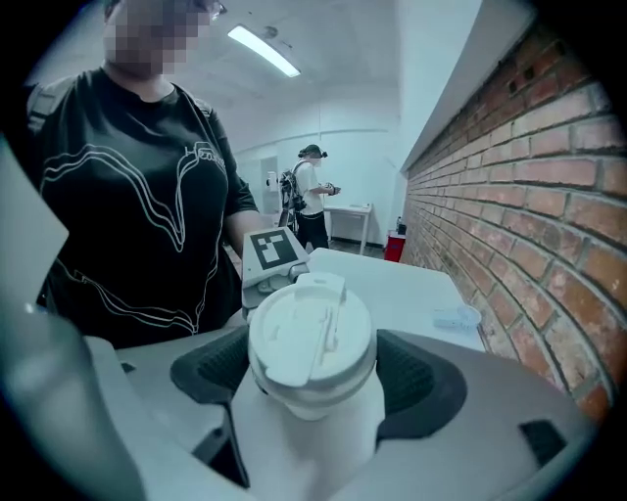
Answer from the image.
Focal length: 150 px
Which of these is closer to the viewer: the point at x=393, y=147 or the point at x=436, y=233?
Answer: point at x=436, y=233
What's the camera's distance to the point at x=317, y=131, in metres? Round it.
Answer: 2.2
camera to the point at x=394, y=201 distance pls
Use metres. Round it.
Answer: 2.1
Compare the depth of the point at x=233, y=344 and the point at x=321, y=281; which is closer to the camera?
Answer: point at x=233, y=344
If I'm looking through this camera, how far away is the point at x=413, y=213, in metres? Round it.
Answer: 1.3
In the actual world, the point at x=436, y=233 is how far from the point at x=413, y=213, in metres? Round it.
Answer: 0.8
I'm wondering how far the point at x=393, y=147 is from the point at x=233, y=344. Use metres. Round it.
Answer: 2.8
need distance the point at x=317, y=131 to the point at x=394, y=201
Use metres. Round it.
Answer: 1.8
